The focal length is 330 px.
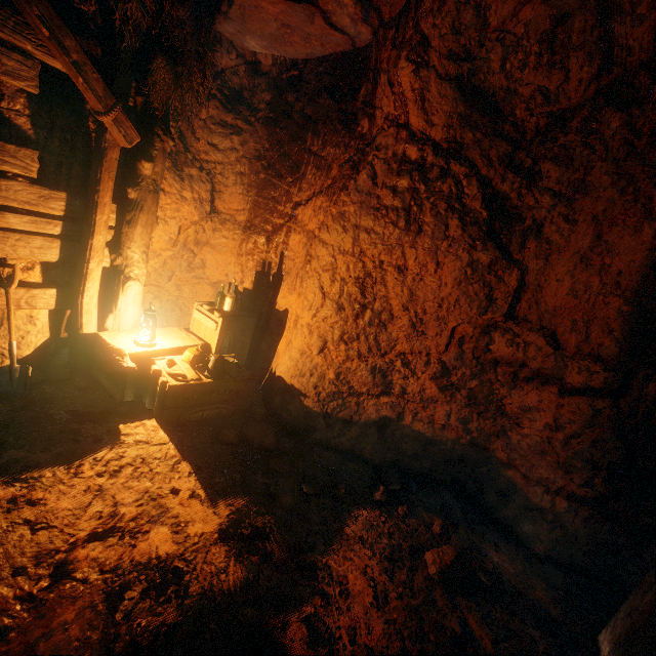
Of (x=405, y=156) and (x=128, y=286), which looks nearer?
(x=405, y=156)

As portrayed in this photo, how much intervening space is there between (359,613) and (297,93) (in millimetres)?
5715

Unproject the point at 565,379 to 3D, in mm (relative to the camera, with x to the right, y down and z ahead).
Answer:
(2196, 479, 3035)

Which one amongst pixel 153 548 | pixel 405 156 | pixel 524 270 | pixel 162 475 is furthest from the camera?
pixel 405 156

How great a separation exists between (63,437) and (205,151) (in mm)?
4014

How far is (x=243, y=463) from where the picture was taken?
328 centimetres

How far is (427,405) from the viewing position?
3852 millimetres

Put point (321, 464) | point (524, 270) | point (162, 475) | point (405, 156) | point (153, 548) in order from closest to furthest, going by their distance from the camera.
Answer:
point (153, 548)
point (162, 475)
point (524, 270)
point (405, 156)
point (321, 464)

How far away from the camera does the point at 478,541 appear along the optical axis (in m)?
3.44

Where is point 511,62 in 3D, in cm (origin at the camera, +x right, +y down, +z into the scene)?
(159, -230, 284)

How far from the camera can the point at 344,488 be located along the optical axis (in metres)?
3.43

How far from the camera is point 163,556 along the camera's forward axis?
7.18ft

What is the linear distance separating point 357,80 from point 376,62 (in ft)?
1.60

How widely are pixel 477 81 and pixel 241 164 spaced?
328cm

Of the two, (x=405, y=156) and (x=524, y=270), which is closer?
(x=524, y=270)

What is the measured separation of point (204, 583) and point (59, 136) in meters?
4.22

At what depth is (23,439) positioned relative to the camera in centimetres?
270

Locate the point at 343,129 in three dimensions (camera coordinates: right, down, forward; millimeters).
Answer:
(201, -2513, 4156)

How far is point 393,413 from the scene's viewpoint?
400 cm

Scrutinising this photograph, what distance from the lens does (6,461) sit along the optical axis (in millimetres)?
2461

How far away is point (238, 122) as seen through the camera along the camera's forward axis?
478 cm

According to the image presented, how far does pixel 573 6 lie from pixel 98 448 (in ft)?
17.0

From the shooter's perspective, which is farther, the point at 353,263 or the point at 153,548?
the point at 353,263
